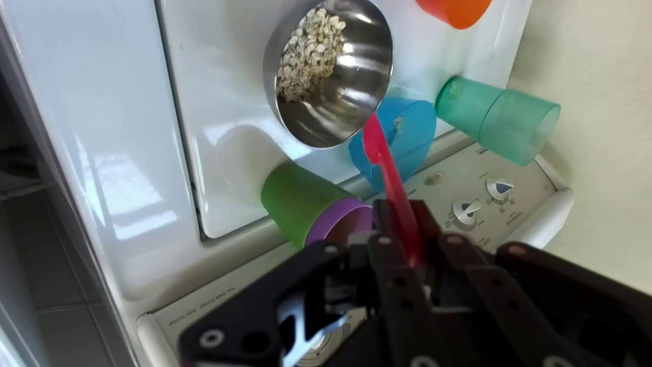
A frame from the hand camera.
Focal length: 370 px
longest extent of the green translucent cup at x=506, y=118:
150 mm
the metal bowl at x=324, y=119 depth:
345 mm
farther from viewpoint the green translucent cup at x=506, y=118 vs the pink spoon at x=397, y=192:
the green translucent cup
